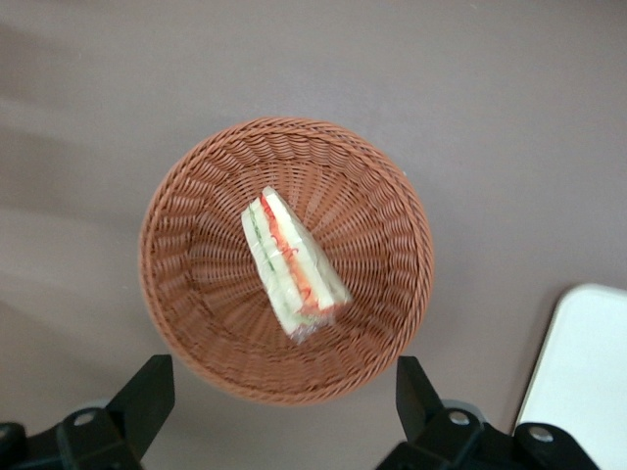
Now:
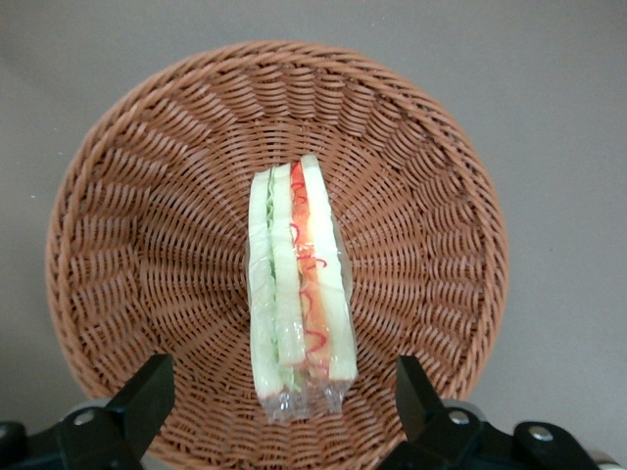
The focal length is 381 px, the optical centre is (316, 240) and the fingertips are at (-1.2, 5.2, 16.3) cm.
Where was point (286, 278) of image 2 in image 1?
[279, 267]
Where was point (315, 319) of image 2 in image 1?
[302, 282]
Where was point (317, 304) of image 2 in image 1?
[300, 273]
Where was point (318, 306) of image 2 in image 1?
[301, 275]
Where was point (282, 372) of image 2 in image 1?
[295, 317]
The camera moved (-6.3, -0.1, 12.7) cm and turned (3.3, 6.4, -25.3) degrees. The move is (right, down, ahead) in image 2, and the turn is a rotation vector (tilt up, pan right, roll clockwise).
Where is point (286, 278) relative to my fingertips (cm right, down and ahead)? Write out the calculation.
In image 1: (279, 267)
Lens distortion: small
With the camera's turn undone = (279, 267) rotated by (-3.3, -6.4, 25.3) degrees = (223, 261)
Disparity in x = 223 − 286 = -63 px
Pixels from centre = 223 − 316 = -93 px
Depth = (focal length × move right − pixels from centre × move ahead) / disparity = (381 × (-6.3) − (-93) × 12.7) / (-63) = (-2400.3 − (-1181.1)) / (-63) = -1219.2 / (-63) = 19.4 cm
Right of the camera = (x − centre x) × depth / focal length = (286 − 316) × 19.4 / 381 = -1.5 cm
Down from the camera = (y − centre y) × depth / focal length = (278 − 240) × 19.4 / 381 = 1.9 cm
From the fingertips = (right, down, depth) − fingertips = (-1.5, 1.9, 19.4) − (-1.2, 5.2, 16.3) = (-0.3, -3.3, 3.1) cm
Between the fingers? no
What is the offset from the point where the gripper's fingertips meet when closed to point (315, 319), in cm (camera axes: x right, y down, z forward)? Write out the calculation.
In image 1: (302, 282)
Lens distortion: small
With the camera's turn undone = (302, 282) rotated by (-3.3, -6.4, 25.3) degrees = (238, 285)
Disparity in x = 238 − 315 = -77 px
Pixels from centre = 238 − 316 = -78 px
Depth = (focal length × move right − pixels from centre × move ahead) / disparity = (381 × (-6.3) − (-78) × 12.7) / (-77) = (-2400.3 − (-990.6)) / (-77) = -1409.7 / (-77) = 18.3 cm
Right of the camera = (x − centre x) × depth / focal length = (315 − 316) × 18.3 / 381 = 0.0 cm
Down from the camera = (y − centre y) × depth / focal length = (319 − 240) × 18.3 / 381 = 3.8 cm
From the fingertips = (right, down, depth) − fingertips = (0.0, 3.8, 18.3) − (-1.2, 5.2, 16.3) = (1.2, -1.4, 2.0) cm
Between the fingers? no
